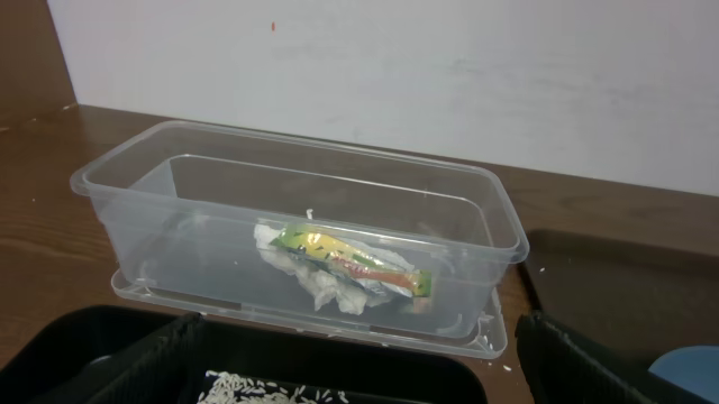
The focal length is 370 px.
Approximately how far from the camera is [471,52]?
53.4 cm

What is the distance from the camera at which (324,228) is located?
0.242m

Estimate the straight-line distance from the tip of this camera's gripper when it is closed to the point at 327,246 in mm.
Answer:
173

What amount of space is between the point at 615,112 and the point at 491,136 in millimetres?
185

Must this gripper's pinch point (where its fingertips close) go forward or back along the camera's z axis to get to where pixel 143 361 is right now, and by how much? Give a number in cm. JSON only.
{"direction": "back", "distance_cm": 2.8}

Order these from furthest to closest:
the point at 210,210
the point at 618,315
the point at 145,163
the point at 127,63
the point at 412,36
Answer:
1. the point at 127,63
2. the point at 412,36
3. the point at 618,315
4. the point at 145,163
5. the point at 210,210

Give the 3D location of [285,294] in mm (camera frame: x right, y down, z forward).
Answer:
(-61, 73, 291)

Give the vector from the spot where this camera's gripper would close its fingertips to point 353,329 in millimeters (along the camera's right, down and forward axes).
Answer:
(-6, 68, 198)

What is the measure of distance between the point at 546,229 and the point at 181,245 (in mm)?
407

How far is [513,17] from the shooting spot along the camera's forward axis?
1.659 feet

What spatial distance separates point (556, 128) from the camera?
0.578 metres

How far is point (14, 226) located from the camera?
0.360m

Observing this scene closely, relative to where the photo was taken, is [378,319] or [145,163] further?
[145,163]

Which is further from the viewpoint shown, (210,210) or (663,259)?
(663,259)

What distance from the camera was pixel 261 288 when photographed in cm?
29.1

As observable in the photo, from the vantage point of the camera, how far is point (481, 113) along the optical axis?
57.8 cm

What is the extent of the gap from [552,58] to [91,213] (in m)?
0.625

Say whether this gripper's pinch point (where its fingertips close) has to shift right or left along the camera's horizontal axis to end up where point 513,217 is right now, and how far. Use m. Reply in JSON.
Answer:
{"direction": "right", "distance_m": 0.115}

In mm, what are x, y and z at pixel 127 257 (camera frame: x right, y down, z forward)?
(-187, 44, 288)

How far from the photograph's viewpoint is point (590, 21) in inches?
19.65

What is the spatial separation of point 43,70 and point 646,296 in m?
0.876

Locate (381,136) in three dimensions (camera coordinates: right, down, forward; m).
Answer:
(0.032, -0.112, 0.614)

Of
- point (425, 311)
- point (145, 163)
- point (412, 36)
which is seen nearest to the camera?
point (425, 311)

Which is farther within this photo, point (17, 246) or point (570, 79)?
point (570, 79)

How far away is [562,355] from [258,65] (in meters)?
0.593

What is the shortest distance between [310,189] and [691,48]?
1.851 ft

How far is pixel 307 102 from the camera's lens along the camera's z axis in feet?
1.960
